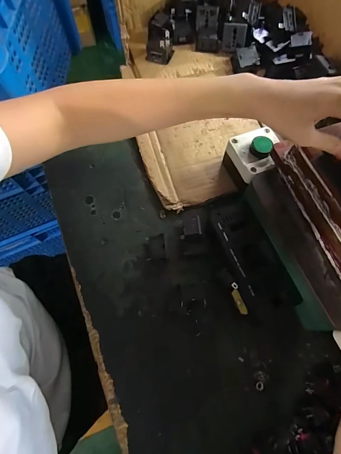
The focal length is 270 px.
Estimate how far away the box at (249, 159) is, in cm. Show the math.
Endpoints: (226, 169), (277, 136)
Physical size ≈ 8.8 cm
Apparent size = √((277 - 226)² + (169 - 136)²) = 61 px
Depth = focal length × physical size / apparent size = 270 × 8.8 / 61 = 39.0 cm
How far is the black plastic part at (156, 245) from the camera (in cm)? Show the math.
Endpoints: (157, 235), (157, 260)
Physical size ≈ 3.4 cm
Apparent size = 260 - 235 = 25 px
Depth = focal length × physical size / apparent size = 270 × 3.4 / 25 = 36.7 cm
